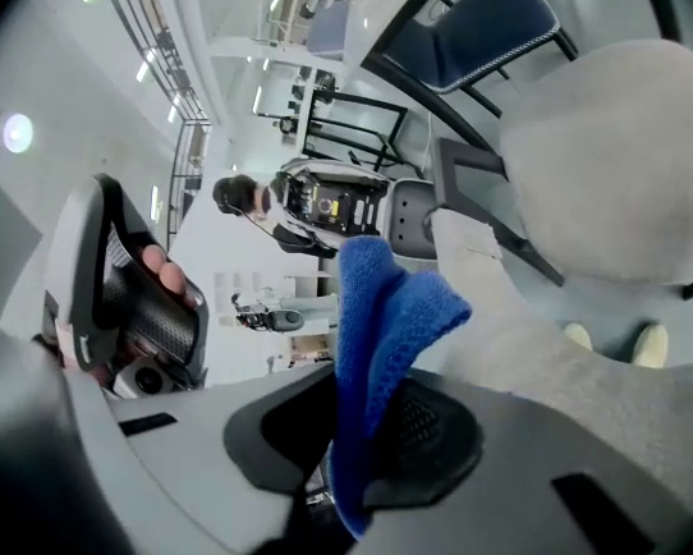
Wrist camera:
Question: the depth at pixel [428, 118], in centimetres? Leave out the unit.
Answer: 100.3

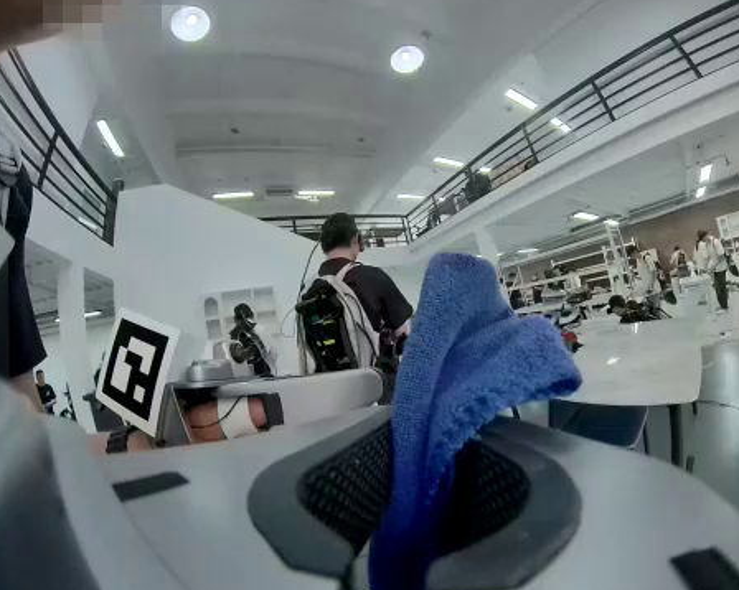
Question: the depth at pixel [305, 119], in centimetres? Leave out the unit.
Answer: 524.3

